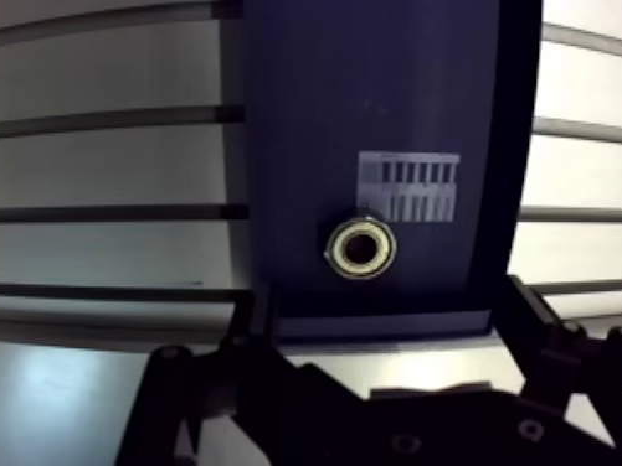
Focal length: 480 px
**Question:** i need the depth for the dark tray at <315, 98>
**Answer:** 0.209 m

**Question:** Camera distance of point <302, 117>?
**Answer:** 0.212 m

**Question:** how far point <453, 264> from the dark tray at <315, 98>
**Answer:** 0.114 m

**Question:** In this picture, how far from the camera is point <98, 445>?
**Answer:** 0.296 m

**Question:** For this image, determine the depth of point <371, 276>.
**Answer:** 0.237 m

